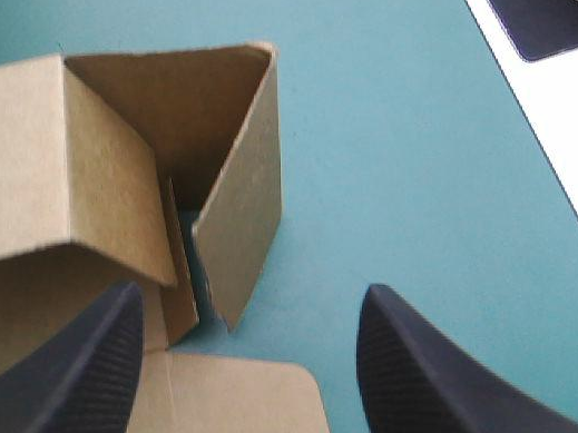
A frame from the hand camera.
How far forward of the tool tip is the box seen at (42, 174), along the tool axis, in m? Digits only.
0.106
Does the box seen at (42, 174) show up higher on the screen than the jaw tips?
yes
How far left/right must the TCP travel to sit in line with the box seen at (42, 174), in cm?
left: 8.3
